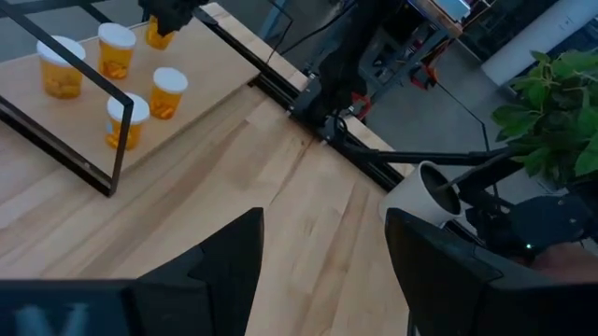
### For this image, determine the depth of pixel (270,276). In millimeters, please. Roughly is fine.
460 mm or so.

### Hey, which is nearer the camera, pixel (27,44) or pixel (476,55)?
It's pixel (27,44).

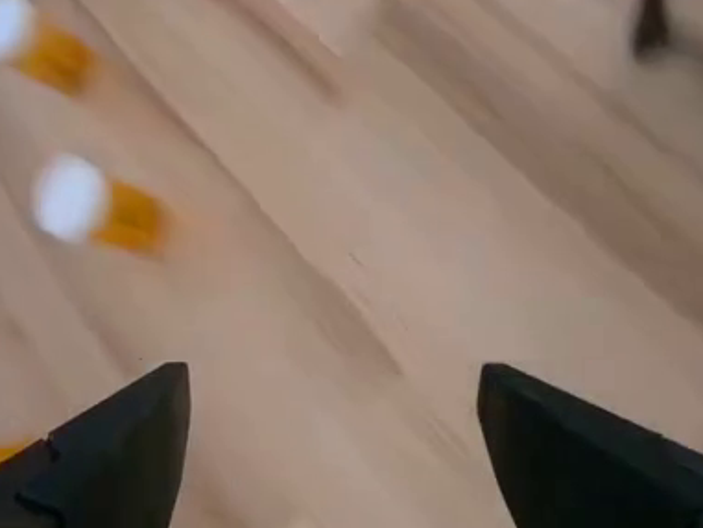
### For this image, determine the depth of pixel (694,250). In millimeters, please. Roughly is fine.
282 mm or so.

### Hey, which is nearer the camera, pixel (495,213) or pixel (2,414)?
It's pixel (495,213).

